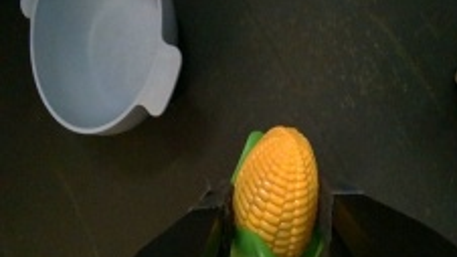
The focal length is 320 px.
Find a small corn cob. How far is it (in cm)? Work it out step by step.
Pixel: (276, 195)
Endpoints: (233, 197), (316, 197)
Size in the image = 316 - 233 = 83 px
Physical size ≈ 3.3 cm
Distance = focal length × physical size / size in the image = 320 × 3.3 / 83 = 12.7 cm
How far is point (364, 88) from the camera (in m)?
0.26
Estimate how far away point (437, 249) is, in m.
0.08
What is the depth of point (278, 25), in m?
0.28
